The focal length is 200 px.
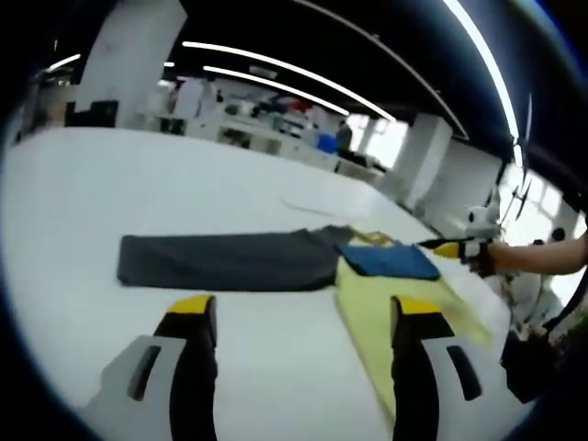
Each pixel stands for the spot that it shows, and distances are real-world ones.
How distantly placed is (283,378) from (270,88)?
6.52 m

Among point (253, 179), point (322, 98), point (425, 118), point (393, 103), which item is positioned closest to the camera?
point (253, 179)

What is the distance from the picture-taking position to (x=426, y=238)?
66.9cm

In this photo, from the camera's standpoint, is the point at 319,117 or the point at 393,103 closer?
the point at 393,103

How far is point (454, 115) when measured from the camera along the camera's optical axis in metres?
2.65

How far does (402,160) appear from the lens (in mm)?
3923

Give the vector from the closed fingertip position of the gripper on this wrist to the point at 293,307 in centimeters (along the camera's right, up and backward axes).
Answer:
(-0.7, -5.8, -9.0)

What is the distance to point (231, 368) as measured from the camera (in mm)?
121

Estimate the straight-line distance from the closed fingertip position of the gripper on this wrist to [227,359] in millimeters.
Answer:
98

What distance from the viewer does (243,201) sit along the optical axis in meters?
0.41

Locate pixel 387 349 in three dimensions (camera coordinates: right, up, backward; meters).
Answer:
(0.106, -0.165, -0.184)

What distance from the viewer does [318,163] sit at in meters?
2.40

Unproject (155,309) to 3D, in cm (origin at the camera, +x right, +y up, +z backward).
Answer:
(-14.4, -9.2, -13.6)

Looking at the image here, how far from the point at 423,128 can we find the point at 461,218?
2.18 metres

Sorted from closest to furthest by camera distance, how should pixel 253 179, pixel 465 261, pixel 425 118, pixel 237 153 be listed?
pixel 465 261, pixel 253 179, pixel 237 153, pixel 425 118

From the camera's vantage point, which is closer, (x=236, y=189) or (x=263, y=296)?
(x=263, y=296)

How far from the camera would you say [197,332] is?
68 millimetres

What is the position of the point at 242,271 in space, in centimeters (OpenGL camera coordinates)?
(-7.6, -7.0, -23.5)

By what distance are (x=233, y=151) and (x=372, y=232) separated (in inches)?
27.24

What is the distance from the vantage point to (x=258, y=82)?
4.88 m

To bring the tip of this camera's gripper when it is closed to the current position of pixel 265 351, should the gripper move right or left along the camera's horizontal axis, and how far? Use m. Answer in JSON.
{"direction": "left", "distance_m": 0.032}

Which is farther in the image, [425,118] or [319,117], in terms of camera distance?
[319,117]

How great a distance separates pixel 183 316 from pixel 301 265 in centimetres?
22.2

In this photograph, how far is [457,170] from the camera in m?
3.44

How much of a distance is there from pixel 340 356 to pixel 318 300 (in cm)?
8.4

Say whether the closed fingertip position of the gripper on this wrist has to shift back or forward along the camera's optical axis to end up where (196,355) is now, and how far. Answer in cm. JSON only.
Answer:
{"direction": "back", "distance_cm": 6.6}

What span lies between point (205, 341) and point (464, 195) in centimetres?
490.5
